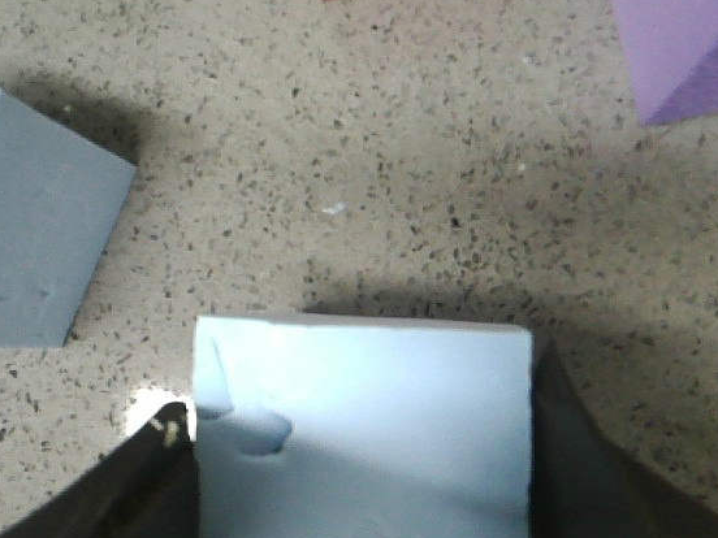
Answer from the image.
Prompt: Determine whether the spot at (292,452) is positioned at a distance of less than 20 cm from the camera. Write 1 for yes and 0 for no.
Response: 1

Prompt: Depth of the spot at (535,434) from the viewer?
Response: 10 cm

Prompt: Estimate the distance between the camera and the spot at (108,268).
Response: 19 cm

Prompt: For my depth test, please say which of the spot at (691,500) and the spot at (191,134) is the farther object.
Response: the spot at (191,134)

